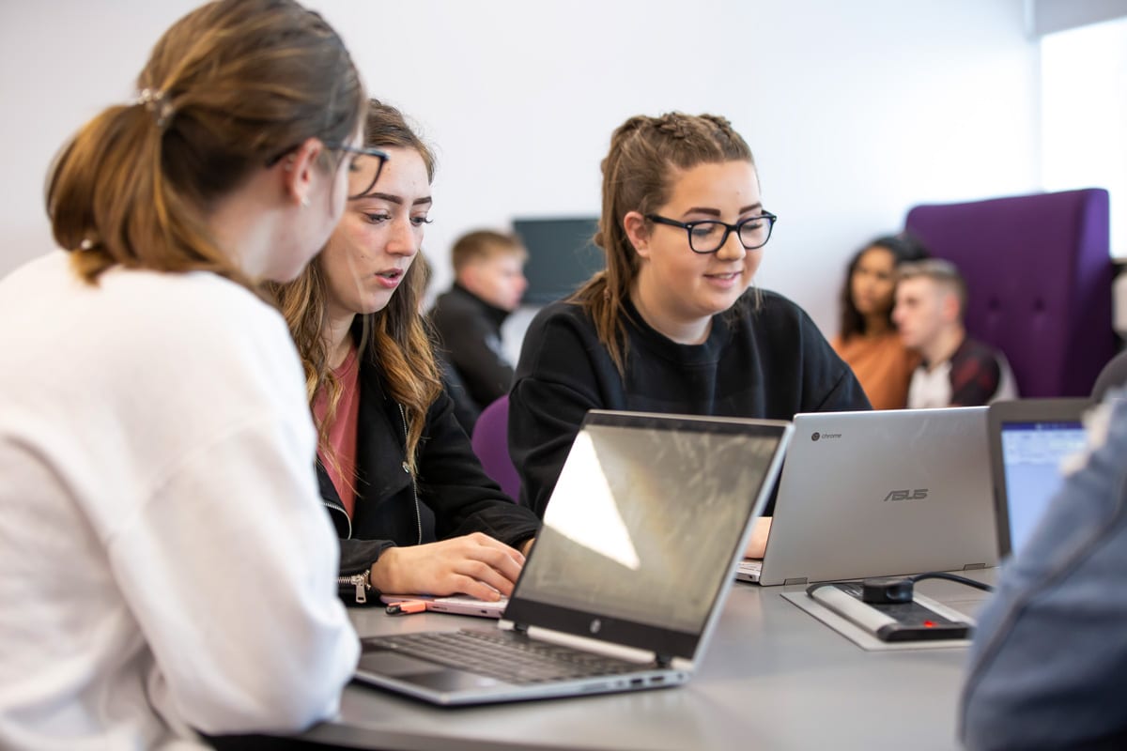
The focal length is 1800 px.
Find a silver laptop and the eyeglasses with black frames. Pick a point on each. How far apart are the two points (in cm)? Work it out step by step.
Silver laptop: pixel (609, 566), depth ~ 152.2 cm
Eyeglasses with black frames: pixel (721, 230), depth ~ 205.2 cm
Gap across the image ~ 35.6 cm
Depth gap = 205.2 - 152.2 = 53.0 cm
Total distance = sqrt(gap across the image**2 + depth gap**2) = sqrt(35.6**2 + 53.0**2) = 63.8 cm
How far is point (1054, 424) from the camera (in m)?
1.488
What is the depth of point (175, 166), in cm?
143.3
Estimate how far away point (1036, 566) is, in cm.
123.4
